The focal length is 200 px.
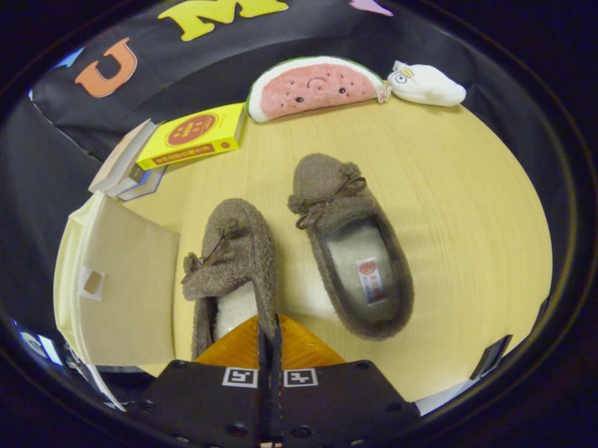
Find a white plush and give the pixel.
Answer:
(428, 87)

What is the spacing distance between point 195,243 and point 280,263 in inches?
5.49

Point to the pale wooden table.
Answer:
[453,206]

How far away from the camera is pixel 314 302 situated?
199 millimetres

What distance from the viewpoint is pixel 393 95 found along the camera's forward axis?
0.355 m

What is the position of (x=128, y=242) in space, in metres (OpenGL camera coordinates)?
(-0.198, -0.024, -0.172)

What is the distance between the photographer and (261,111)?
1.134 ft

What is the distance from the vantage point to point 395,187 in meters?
0.247

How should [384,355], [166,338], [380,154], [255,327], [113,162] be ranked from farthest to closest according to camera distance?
[113,162] > [380,154] > [166,338] > [384,355] > [255,327]

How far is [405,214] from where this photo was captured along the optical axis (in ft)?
0.743

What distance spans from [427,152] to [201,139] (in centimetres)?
42.2

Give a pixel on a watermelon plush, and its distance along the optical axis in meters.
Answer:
(313, 87), 0.299 meters

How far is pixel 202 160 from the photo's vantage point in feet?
1.221

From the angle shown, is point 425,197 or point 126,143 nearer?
point 425,197

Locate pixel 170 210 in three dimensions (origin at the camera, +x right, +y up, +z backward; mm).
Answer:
(-238, 30, -319)

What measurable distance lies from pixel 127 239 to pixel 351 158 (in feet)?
1.101

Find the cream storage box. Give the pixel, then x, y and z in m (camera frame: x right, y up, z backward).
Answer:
(123, 286), at (-0.197, -0.083, -0.151)

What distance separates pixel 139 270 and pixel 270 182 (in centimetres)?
23.5

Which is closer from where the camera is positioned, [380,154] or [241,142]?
[380,154]

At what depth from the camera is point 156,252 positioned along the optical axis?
217mm

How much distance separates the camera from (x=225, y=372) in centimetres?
5.6

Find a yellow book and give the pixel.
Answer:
(194, 134)
